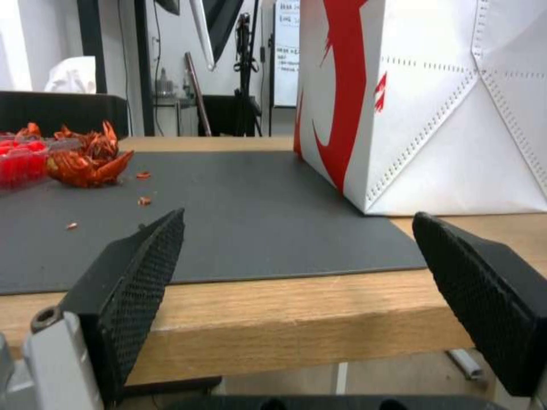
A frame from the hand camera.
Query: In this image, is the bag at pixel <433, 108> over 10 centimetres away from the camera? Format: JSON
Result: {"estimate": true}
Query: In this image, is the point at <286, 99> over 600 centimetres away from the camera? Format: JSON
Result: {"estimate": false}
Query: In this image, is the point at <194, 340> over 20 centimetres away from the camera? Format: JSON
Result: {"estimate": false}
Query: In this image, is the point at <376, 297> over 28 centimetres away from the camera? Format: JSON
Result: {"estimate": false}
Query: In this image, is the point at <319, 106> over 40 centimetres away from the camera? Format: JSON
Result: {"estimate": false}
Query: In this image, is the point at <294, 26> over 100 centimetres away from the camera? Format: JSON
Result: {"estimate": true}
